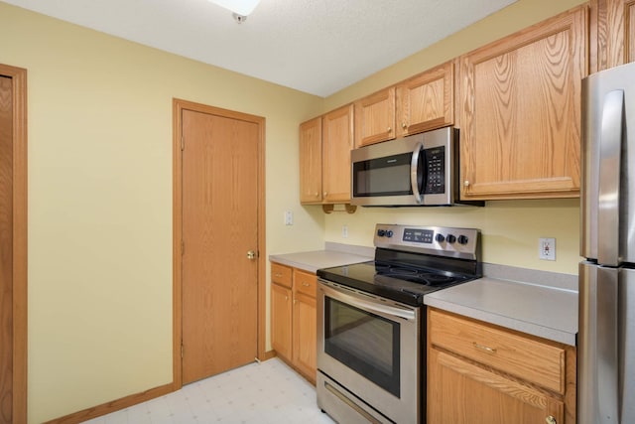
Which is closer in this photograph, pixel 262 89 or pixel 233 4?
pixel 233 4

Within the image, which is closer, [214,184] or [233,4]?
[233,4]

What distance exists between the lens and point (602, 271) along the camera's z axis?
0.83m

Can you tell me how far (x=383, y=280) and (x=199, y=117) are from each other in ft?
5.69

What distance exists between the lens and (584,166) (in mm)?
892

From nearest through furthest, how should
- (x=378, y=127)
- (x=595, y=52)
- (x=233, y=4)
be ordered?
(x=595, y=52) < (x=233, y=4) < (x=378, y=127)

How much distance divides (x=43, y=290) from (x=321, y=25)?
7.29 feet

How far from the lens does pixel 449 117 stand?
1667 mm

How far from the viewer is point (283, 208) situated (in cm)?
273

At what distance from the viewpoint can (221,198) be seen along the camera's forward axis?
239 cm

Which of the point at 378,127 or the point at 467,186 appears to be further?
the point at 378,127

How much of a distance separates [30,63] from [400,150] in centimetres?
214

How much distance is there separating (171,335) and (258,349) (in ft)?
2.39

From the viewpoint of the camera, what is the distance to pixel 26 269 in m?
1.70

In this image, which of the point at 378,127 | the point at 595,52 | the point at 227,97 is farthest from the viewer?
the point at 227,97

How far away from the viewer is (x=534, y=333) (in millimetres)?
1086

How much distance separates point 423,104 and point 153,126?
1.75 meters

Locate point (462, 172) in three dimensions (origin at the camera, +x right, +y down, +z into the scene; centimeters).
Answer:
(76, -21, 163)

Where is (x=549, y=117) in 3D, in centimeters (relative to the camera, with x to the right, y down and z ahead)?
(99, -40, 132)

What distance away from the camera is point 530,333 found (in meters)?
1.10

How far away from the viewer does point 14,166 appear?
1.67 meters

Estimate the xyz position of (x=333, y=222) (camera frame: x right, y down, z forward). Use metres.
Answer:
(0.16, 0.10, 2.94)

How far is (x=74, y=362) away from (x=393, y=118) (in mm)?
2431
